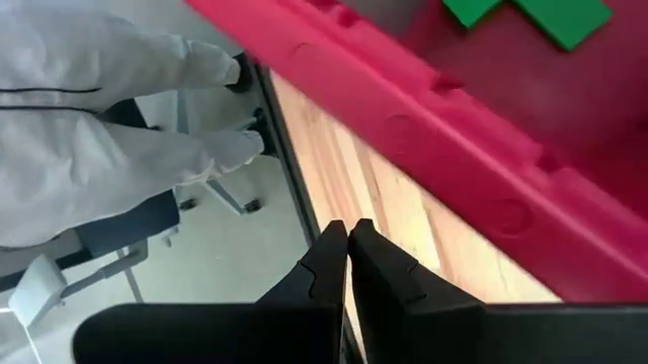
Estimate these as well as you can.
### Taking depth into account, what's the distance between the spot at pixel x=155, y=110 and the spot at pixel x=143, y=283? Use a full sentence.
The 3D distance between the spot at pixel x=155, y=110 and the spot at pixel x=143, y=283 comes to 119.7 cm.

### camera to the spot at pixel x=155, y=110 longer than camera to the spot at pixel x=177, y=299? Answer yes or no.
no

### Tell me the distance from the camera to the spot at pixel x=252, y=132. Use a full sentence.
Relative to the camera, the spot at pixel x=252, y=132 sits at a depth of 117.0 cm.

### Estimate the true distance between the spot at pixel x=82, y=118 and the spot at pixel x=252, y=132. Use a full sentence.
Going straight from the spot at pixel x=82, y=118 to the spot at pixel x=252, y=132 covers 61.2 cm.

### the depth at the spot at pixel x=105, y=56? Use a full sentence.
Relative to the camera, the spot at pixel x=105, y=56 sits at a depth of 62.9 cm.

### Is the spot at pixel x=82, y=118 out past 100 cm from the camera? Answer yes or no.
no

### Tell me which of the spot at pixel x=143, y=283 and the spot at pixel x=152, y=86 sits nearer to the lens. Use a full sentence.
The nearer to the camera, of the spot at pixel x=143, y=283 and the spot at pixel x=152, y=86, is the spot at pixel x=152, y=86.

